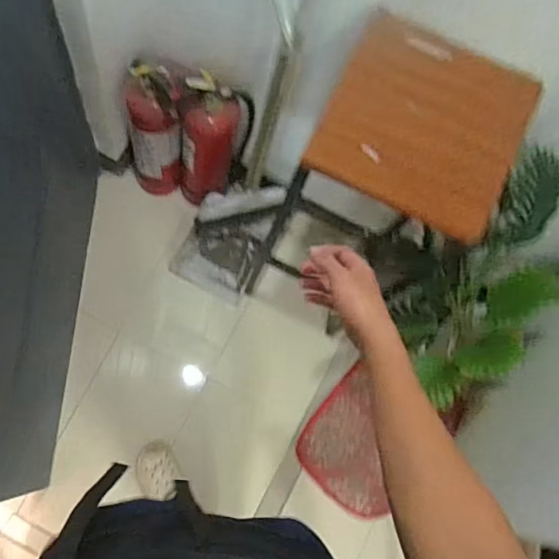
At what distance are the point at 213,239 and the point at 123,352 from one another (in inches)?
16.86

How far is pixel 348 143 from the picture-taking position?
90.2 centimetres

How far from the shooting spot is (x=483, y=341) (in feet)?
4.094

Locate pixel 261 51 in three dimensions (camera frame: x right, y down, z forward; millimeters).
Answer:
(-55, -466, 1193)

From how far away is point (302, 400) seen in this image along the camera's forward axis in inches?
57.72

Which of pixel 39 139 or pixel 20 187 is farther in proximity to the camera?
pixel 39 139

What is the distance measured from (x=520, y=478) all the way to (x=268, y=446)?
0.610 meters

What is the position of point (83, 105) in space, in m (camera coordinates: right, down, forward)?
(-0.496, -0.424, 1.298)

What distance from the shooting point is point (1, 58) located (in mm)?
805

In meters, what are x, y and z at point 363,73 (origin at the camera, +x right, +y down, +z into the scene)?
(0.120, -0.318, 0.931)

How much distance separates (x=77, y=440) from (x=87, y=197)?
2.318ft

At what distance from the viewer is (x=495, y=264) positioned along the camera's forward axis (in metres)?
1.208

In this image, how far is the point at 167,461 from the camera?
1312mm

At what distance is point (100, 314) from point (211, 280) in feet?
1.142

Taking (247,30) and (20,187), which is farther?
(247,30)

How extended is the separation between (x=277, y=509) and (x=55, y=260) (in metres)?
0.872

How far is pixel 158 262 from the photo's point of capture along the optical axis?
5.055 ft

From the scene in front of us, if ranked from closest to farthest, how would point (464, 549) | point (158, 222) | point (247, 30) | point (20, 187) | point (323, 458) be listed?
point (464, 549)
point (20, 187)
point (247, 30)
point (323, 458)
point (158, 222)

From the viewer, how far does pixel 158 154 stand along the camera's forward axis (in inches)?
56.58

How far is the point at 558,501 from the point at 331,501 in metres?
0.495

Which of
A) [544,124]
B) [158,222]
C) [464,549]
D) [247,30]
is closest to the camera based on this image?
[464,549]

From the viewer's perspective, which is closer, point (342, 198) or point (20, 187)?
point (20, 187)

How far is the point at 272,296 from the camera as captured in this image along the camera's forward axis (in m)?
1.514
